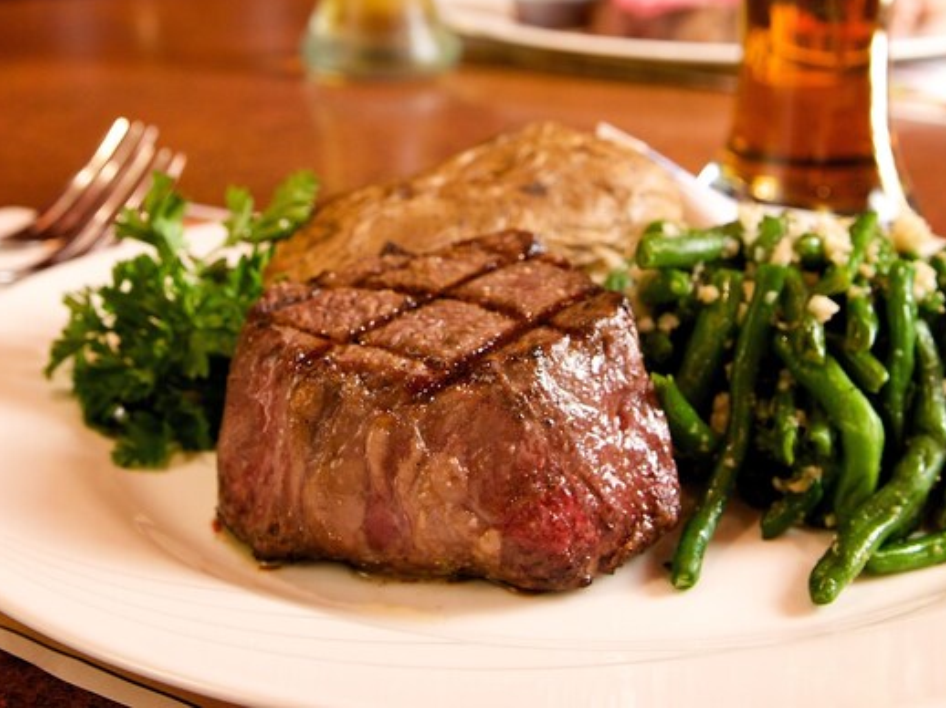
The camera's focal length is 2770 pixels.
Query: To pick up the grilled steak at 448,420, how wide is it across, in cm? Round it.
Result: About 10 centimeters.
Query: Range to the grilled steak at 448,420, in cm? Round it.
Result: About 65 centimeters.
